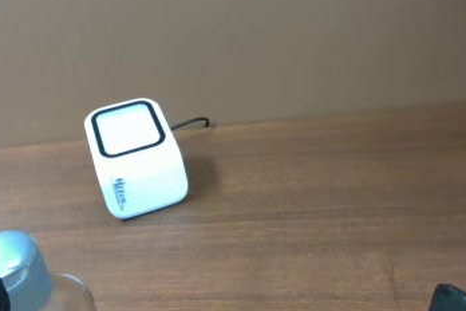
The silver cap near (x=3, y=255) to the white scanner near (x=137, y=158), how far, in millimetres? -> My estimate is 293 millimeters.
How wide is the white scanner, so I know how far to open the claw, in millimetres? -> I'd estimate 88 millimeters.
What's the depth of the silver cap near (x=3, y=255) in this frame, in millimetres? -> Estimated at 159 millimeters.
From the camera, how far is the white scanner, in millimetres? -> Looks like 451 millimeters.
